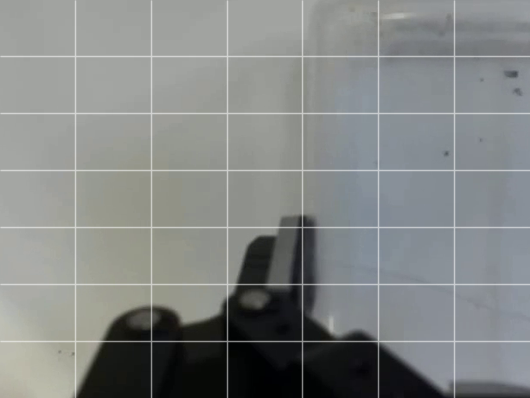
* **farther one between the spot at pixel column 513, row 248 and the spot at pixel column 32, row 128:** The spot at pixel column 32, row 128.
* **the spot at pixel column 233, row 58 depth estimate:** 244 millimeters.
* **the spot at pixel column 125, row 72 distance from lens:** 257 millimeters.
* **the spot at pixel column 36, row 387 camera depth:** 299 millimeters.
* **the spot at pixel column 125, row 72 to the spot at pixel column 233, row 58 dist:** 44 millimeters.
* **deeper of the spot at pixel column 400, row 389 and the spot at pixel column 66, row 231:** The spot at pixel column 66, row 231.
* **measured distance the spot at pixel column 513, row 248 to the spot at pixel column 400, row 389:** 140 millimeters.
